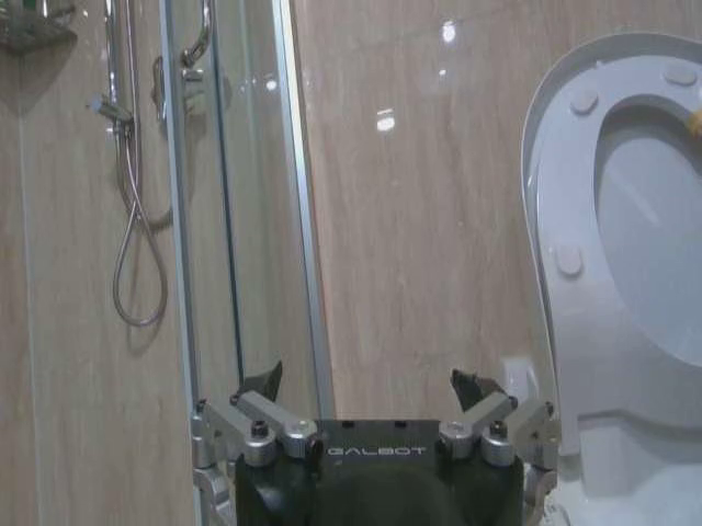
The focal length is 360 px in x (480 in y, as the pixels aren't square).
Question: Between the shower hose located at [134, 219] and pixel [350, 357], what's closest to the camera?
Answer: pixel [350, 357]

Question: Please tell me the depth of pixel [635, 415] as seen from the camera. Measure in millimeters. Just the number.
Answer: 449

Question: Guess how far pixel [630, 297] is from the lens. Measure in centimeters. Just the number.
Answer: 51.0

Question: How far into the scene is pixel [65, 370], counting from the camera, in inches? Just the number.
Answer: 38.3

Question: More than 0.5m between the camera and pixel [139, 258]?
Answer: yes

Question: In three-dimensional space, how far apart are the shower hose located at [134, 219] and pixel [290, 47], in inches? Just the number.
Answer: 21.4

